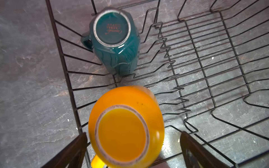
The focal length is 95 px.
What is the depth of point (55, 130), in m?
0.230
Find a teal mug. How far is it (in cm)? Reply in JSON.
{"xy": [115, 40], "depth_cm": 11.7}
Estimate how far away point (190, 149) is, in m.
0.080
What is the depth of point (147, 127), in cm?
8.2
